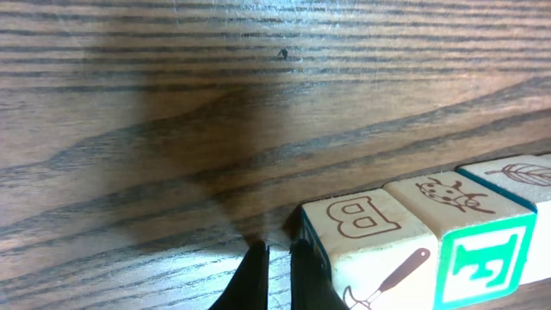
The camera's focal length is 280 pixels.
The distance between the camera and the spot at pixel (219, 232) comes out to 0.094m.
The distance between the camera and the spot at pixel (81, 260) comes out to 0.088m.
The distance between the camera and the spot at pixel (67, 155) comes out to 0.077m.
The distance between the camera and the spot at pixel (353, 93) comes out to 0.086m.
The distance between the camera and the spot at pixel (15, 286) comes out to 0.087m.
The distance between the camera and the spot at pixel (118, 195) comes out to 0.083m.
